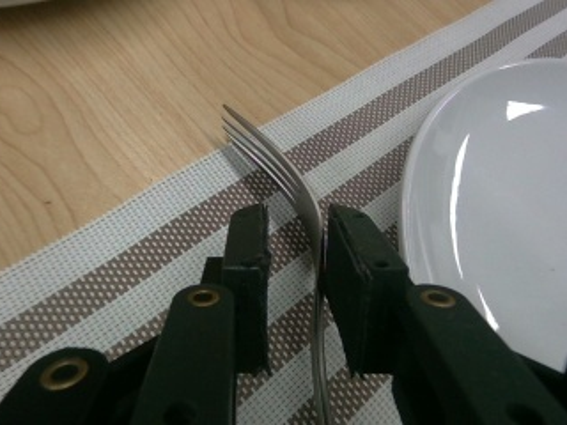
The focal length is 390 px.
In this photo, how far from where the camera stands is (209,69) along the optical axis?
0.16 metres

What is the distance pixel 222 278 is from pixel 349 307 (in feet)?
0.09

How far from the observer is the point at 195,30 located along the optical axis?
16.5 cm

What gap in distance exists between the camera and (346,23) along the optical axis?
0.614 feet

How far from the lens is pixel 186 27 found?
0.542ft

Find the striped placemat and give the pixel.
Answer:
(155, 239)

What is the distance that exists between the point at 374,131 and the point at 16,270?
0.443 ft

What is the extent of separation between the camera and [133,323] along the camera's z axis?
0.354ft

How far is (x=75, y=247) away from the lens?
11.4 centimetres

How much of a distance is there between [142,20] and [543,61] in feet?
0.57

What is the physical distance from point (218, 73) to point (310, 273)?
91mm

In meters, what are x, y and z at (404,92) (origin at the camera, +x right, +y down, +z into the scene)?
(0.053, -0.053, 0.173)

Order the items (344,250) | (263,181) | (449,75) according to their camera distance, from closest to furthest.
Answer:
(344,250)
(263,181)
(449,75)

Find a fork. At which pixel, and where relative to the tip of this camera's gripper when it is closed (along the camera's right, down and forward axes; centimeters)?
(287,181), offset (-0.1, -1.6, 0.6)

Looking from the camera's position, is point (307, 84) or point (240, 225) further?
point (307, 84)

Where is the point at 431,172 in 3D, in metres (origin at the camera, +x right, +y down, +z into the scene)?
(0.051, -0.014, 0.137)

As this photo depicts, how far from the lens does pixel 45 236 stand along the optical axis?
0.11 meters

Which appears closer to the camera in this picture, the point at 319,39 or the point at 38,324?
the point at 38,324

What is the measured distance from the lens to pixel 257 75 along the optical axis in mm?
161
